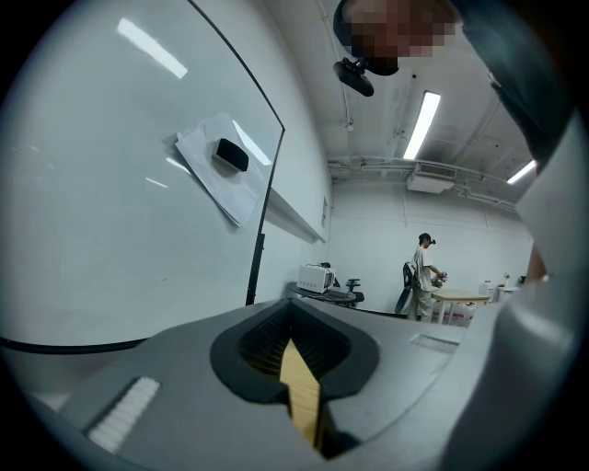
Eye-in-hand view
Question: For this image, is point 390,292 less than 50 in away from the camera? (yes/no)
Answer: No

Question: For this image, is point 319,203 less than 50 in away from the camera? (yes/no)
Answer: No

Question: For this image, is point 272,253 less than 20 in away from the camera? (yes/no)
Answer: No

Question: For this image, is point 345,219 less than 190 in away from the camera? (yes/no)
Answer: Yes

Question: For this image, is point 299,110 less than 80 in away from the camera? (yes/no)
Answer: Yes

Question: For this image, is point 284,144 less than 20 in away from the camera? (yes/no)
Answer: No

